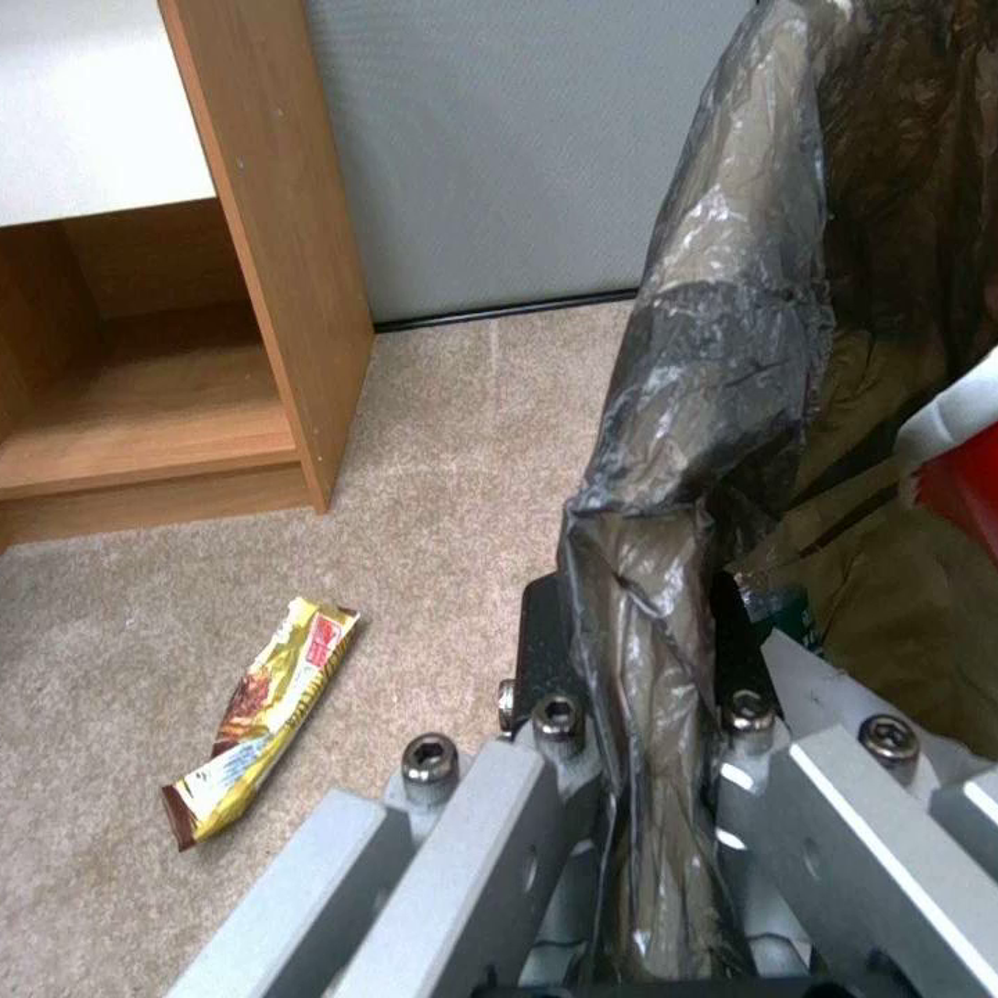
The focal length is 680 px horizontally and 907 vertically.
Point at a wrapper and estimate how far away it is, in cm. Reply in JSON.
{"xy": [287, 677], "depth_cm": 53.1}
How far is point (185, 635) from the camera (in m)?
0.582
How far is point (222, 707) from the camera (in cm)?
53.6
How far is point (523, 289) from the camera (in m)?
0.831
